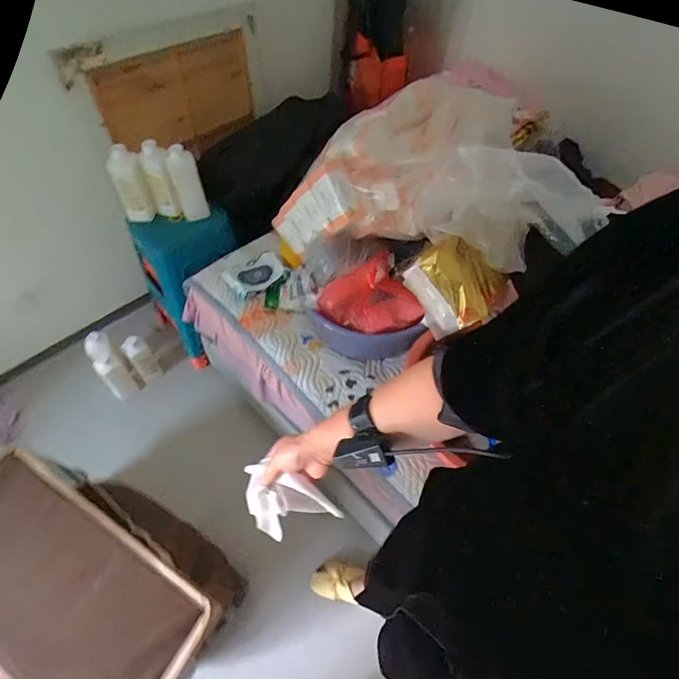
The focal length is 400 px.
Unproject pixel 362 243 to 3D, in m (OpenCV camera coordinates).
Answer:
(0.063, -0.267, 1.112)

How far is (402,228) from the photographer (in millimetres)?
1026

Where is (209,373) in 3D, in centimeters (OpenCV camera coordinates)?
(-53.5, 14.2, 165.3)

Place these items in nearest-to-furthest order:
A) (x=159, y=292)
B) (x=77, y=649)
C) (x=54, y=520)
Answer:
(x=77, y=649)
(x=54, y=520)
(x=159, y=292)

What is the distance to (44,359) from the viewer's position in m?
1.653

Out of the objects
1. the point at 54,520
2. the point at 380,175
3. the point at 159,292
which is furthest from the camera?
the point at 159,292

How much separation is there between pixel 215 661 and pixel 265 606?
0.584 ft

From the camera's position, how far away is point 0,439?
1.455m

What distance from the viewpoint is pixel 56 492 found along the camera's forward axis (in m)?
0.692

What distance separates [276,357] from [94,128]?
40.76 inches

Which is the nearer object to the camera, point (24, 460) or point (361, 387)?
point (24, 460)

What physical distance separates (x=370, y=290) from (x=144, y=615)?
78.3 centimetres

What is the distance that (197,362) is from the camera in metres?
1.654

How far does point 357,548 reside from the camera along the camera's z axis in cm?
123.0

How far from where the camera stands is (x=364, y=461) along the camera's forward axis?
454 mm

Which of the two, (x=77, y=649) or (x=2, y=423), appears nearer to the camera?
(x=77, y=649)

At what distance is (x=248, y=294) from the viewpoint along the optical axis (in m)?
1.217

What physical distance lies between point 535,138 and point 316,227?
70.6cm

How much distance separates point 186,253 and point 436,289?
928 mm

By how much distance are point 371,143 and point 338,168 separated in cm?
10.6

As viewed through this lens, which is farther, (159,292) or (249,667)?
(159,292)

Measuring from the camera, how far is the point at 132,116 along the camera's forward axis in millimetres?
1638

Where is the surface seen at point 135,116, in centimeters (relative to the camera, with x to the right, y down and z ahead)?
(-83.4, -91.3, 163.5)
